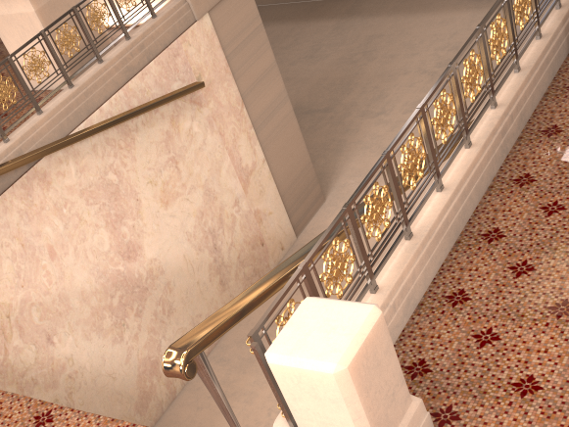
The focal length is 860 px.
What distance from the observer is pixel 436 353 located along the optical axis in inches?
168

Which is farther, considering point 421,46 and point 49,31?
point 421,46

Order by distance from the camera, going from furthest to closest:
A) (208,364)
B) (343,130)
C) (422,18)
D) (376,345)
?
1. (422,18)
2. (343,130)
3. (208,364)
4. (376,345)

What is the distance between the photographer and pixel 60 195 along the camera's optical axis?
8.02m

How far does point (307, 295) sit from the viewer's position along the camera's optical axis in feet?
33.0

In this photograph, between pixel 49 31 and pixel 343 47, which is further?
pixel 343 47

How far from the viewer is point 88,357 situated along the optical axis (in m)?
8.30

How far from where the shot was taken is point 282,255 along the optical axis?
10.8m

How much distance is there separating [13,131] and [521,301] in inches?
228

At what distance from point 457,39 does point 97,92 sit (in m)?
7.61

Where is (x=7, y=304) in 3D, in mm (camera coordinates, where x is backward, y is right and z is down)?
(-7558, -2375, 785)

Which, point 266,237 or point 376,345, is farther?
point 266,237

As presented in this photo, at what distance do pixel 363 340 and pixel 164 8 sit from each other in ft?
21.8

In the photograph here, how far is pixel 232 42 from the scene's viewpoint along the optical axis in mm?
9952

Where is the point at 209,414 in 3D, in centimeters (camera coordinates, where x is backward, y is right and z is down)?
(-891, -80, 209)

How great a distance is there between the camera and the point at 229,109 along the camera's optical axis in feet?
32.6

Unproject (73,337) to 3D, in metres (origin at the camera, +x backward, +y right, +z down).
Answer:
(-8.15, -1.97, 1.16)

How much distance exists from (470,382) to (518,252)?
990 millimetres

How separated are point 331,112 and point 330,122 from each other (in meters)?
0.34

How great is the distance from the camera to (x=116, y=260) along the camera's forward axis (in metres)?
8.58

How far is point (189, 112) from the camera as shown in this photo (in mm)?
9394

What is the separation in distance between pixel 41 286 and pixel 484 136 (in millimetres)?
4372

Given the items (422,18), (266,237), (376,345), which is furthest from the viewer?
(422,18)
